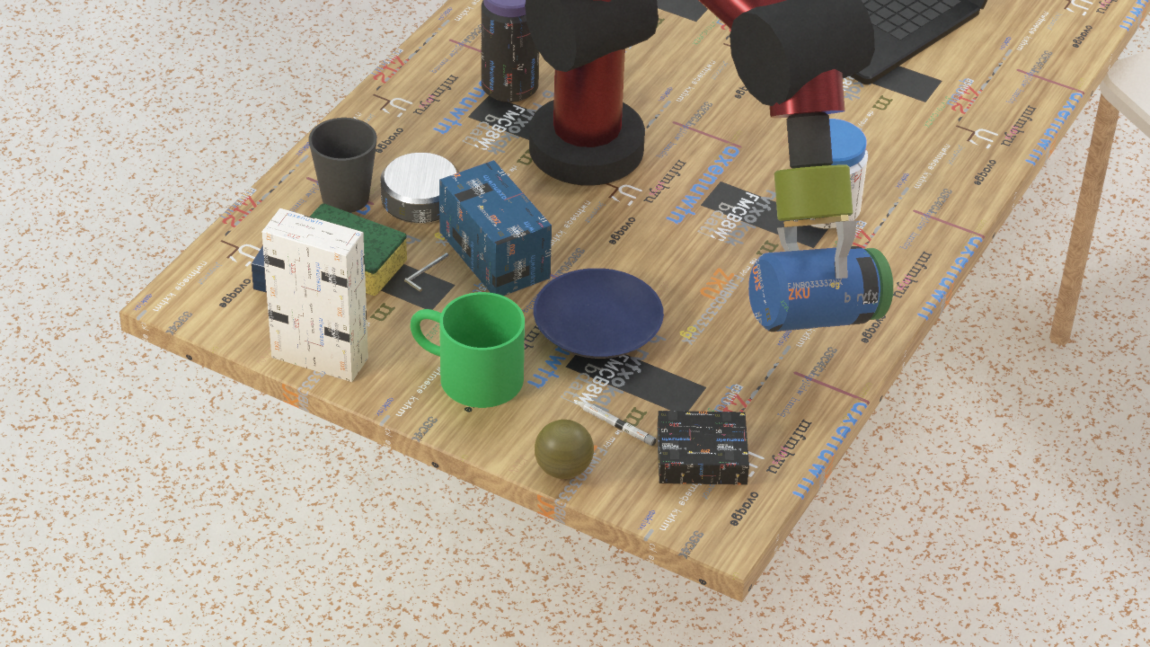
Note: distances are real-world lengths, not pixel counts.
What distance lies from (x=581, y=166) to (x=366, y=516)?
734 mm

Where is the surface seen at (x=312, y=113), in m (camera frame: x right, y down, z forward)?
(-0.401, -0.320, 3.857)

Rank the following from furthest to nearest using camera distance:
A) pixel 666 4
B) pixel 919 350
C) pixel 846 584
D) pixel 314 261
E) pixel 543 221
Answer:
1. pixel 919 350
2. pixel 846 584
3. pixel 666 4
4. pixel 543 221
5. pixel 314 261

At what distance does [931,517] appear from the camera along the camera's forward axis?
327.4 centimetres

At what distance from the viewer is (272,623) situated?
311.4 centimetres

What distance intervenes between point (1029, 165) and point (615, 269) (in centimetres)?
49.3

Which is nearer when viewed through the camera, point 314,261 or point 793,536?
point 314,261

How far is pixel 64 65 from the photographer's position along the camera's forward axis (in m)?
3.929

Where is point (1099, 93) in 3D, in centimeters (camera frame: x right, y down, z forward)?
(81.9, -36.0, 394.6)

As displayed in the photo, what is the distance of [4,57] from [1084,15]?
1769mm

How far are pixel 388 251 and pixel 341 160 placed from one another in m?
0.114

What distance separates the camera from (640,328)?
2.560 metres

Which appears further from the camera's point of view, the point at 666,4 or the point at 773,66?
the point at 666,4

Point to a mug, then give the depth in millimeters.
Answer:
(477, 348), 2428 millimeters

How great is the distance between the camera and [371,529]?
10.605 ft

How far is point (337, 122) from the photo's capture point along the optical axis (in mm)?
2678

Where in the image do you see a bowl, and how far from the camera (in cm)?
(598, 313), 257.9 cm

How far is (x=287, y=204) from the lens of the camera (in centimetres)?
269.8

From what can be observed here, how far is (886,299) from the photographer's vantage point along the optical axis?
2.460m
